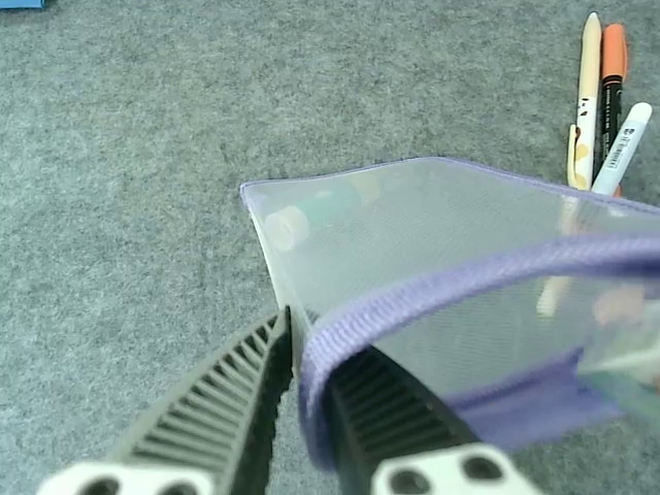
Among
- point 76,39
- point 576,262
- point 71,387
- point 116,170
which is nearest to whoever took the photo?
point 576,262

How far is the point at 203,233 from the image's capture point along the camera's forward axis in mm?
299

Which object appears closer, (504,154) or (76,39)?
(504,154)

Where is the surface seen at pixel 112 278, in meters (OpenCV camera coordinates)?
(-0.135, 0.020, 0.294)

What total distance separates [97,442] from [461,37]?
0.35 metres

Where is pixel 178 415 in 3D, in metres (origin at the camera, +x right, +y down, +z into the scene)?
(-0.030, 0.034, 0.094)

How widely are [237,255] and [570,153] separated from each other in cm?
22.1

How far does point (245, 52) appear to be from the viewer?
0.33m

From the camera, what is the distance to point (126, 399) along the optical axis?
0.28 meters

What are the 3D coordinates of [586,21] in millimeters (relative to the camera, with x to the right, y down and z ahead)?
(180, -158, 324)

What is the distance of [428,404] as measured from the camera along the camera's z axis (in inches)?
3.84

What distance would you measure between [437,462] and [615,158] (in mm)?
267

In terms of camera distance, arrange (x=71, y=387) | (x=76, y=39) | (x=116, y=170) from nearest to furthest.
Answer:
1. (x=71, y=387)
2. (x=116, y=170)
3. (x=76, y=39)

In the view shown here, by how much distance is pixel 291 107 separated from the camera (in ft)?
1.05

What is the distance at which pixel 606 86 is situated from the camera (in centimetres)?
30.3

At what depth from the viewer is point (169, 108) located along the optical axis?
1.060 ft

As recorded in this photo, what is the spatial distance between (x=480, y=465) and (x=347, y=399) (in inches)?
1.25

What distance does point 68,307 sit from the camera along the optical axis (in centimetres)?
29.1

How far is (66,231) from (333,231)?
0.20 m

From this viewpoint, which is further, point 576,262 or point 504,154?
point 504,154

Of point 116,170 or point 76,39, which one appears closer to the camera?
point 116,170

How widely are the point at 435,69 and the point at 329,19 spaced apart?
0.280 feet

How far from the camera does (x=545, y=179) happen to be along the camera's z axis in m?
0.30
